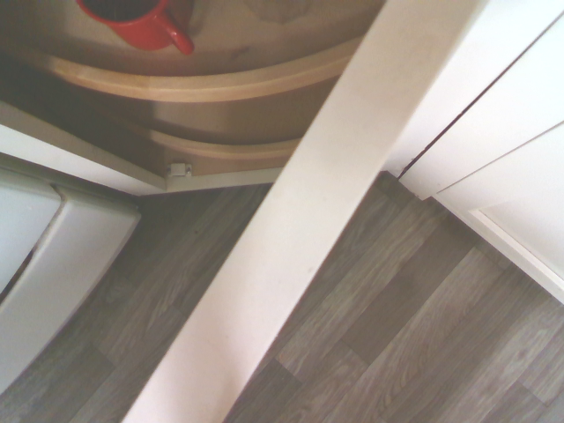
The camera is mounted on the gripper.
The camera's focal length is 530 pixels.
depth of the spot at (x=342, y=38) - 50.3 cm
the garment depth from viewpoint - garment not visible
depth reading for the spot at (x=236, y=82) - 48.1 cm
